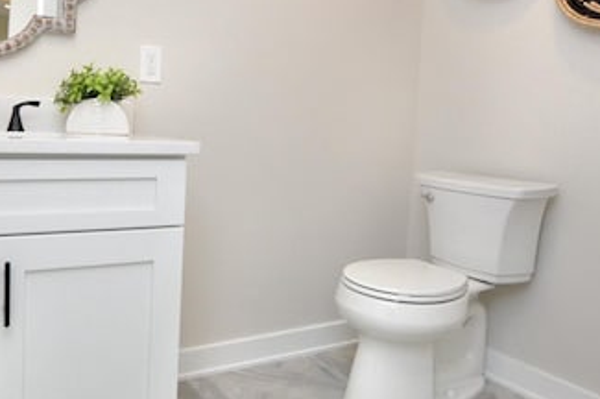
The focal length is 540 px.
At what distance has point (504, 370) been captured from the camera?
2251 mm

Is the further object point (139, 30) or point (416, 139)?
point (416, 139)

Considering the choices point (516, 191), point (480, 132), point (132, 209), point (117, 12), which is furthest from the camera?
point (480, 132)

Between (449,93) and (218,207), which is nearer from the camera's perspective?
(218,207)

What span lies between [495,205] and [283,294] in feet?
2.69

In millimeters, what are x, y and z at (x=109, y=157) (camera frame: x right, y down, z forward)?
(-430, -93, 1162)

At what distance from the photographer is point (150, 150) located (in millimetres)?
1211

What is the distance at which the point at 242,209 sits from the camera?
2025mm

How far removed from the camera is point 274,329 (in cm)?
220

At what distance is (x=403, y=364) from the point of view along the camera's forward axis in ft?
6.10

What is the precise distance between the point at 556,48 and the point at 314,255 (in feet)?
3.70

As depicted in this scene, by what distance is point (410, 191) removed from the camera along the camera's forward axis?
255cm

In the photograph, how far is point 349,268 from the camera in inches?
74.6

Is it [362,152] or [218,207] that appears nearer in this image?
[218,207]

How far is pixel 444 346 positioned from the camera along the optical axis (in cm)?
209

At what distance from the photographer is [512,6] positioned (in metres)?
2.14

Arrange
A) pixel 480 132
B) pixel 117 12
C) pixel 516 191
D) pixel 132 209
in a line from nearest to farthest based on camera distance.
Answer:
pixel 132 209 < pixel 117 12 < pixel 516 191 < pixel 480 132

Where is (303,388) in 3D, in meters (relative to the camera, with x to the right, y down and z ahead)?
(-0.01, 0.65, 2.02)

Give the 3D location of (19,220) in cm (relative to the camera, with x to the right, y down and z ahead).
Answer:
(-59, 5, 105)

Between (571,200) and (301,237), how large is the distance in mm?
912

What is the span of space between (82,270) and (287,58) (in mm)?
1218

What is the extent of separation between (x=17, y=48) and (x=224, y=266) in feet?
3.43

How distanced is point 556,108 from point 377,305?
95 centimetres
